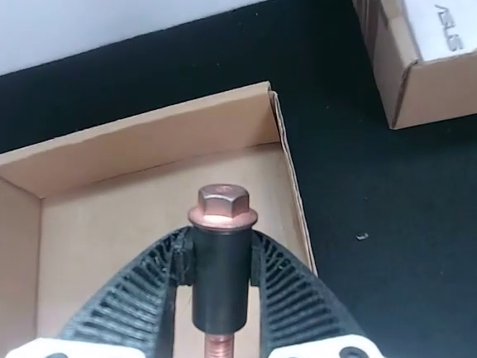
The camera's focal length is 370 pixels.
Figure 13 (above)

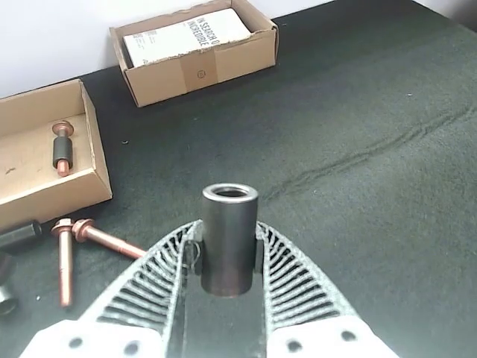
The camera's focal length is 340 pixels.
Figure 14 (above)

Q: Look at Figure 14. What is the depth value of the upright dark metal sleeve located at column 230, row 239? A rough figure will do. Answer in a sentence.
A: The depth of the upright dark metal sleeve located at column 230, row 239 is 12 centimeters.
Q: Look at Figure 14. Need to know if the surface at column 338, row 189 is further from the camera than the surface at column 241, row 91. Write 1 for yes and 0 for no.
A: 0
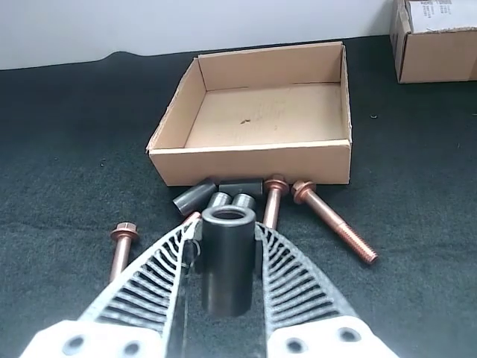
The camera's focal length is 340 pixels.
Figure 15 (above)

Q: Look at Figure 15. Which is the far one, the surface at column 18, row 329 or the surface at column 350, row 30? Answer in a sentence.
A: For the surface at column 18, row 329 versus the surface at column 350, row 30, the deeper object is the surface at column 350, row 30.
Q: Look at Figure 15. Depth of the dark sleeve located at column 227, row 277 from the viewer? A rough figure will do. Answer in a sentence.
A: From the look of it, the dark sleeve located at column 227, row 277 is 12 centimeters from the camera.
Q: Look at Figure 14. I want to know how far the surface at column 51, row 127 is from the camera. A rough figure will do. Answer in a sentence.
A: The camera sees the surface at column 51, row 127 at a depth of 41 centimeters.
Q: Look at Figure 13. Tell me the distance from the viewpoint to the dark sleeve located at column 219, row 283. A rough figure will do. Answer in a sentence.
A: Seen from the camera, the dark sleeve located at column 219, row 283 lies at a depth of 12 centimeters.
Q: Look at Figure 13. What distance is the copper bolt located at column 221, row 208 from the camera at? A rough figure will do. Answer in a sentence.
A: The range from the camera to the copper bolt located at column 221, row 208 is 12 centimeters.
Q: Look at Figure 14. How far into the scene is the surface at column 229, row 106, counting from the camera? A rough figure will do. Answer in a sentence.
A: The distance from the camera to the surface at column 229, row 106 is 40 centimeters.
